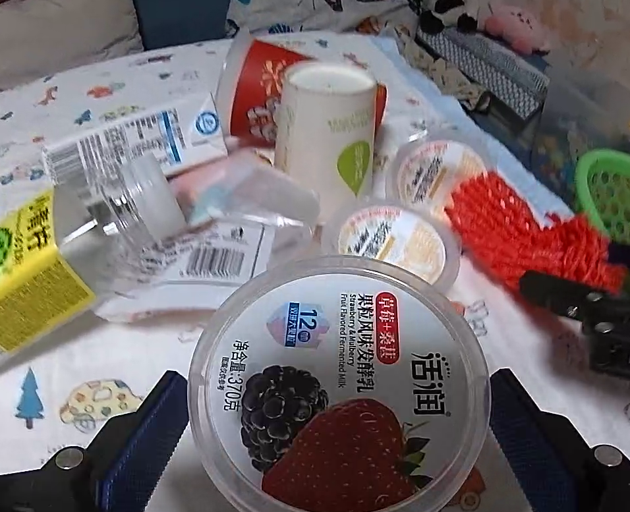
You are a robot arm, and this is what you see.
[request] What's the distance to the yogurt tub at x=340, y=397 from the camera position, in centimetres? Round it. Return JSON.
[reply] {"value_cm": 11}
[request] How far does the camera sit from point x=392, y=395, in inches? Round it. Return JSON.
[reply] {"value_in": 4}
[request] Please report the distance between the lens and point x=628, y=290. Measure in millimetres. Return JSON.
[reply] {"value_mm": 222}
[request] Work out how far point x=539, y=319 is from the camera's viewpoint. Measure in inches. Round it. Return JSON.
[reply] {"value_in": 8}
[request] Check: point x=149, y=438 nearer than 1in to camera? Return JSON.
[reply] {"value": false}
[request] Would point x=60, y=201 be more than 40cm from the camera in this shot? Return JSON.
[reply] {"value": false}
